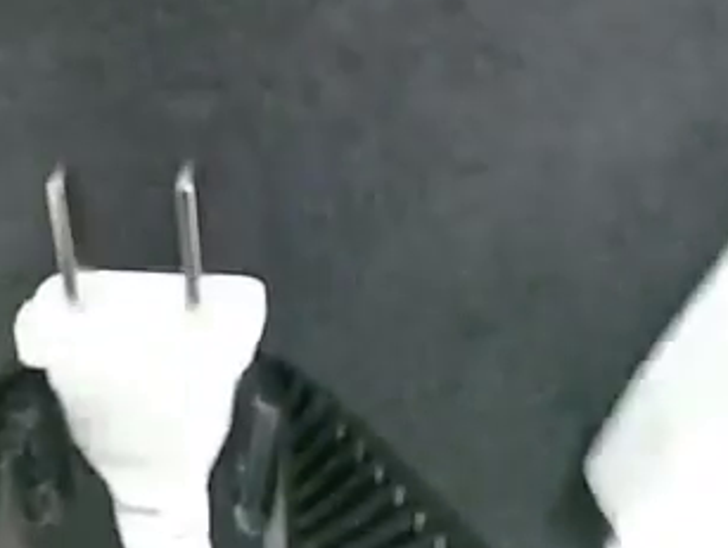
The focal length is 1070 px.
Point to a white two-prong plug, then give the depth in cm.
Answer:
(141, 361), 12.1 cm

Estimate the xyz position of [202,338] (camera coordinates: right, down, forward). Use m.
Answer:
(-0.019, 0.008, 0.125)

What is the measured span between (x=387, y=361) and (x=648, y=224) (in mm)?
37

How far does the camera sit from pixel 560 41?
12.9cm

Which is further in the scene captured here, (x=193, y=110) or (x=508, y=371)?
(x=508, y=371)

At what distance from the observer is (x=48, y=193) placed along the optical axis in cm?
13.0

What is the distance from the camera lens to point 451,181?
136 mm

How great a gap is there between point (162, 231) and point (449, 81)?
0.04m

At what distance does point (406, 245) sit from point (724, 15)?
44 millimetres

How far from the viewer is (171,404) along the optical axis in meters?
0.12

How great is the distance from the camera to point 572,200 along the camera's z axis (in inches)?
5.44

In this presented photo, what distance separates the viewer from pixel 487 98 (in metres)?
0.13

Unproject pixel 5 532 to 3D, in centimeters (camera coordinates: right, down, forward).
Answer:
(-3.4, 2.5, 10.0)

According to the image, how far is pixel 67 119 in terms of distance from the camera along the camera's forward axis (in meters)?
0.13

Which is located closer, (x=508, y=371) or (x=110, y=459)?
(x=110, y=459)

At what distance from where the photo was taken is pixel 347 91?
129 millimetres

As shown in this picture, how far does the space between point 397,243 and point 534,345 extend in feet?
0.08

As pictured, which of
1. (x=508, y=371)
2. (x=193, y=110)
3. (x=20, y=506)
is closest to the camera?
(x=20, y=506)
